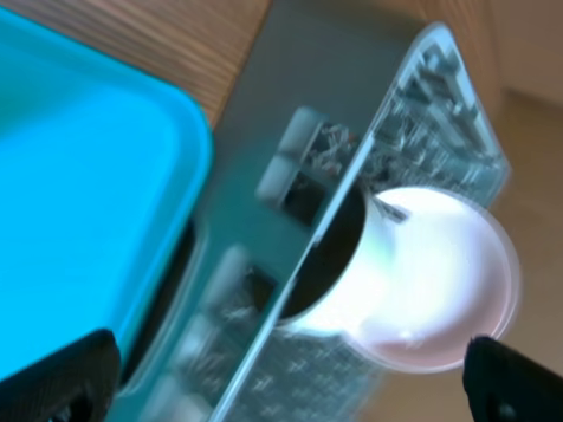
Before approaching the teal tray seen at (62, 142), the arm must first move 11.2 cm left and 2.2 cm up.
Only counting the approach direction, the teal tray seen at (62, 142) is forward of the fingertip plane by 11.1 cm.
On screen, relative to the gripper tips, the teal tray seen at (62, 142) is higher.
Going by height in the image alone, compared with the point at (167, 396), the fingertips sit higher.
